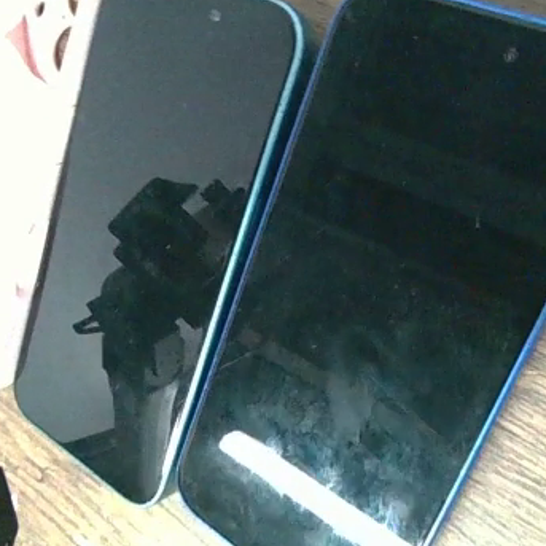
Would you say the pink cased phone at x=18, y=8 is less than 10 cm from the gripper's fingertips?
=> Nope.
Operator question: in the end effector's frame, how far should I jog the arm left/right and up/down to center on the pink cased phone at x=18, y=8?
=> Left 10.0 cm / up 7.1 cm.
